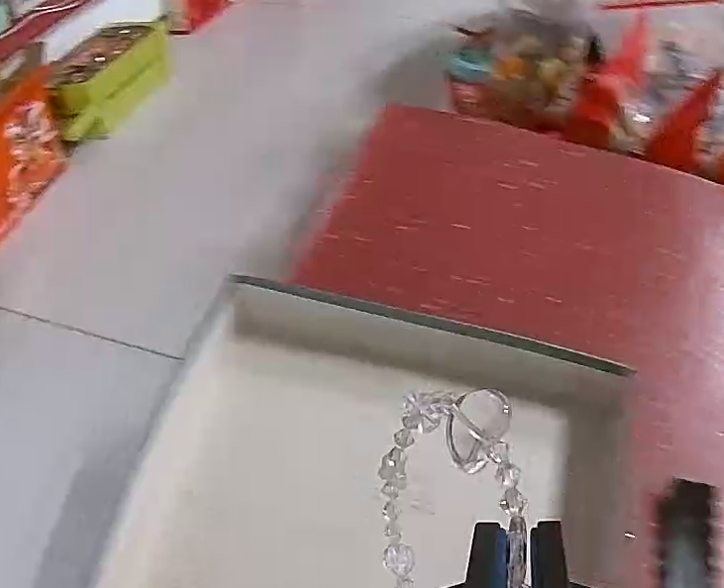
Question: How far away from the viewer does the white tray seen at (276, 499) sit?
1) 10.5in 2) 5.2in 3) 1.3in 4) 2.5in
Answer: 1)

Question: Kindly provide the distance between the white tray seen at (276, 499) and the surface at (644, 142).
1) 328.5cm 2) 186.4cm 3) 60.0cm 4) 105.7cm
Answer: 3)

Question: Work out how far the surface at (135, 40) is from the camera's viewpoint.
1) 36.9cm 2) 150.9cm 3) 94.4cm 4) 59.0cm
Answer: 2)

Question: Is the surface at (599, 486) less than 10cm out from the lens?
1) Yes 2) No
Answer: 2)

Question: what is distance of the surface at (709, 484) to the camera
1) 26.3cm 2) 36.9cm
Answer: 1)

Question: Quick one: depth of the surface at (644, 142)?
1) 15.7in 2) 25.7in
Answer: 2)

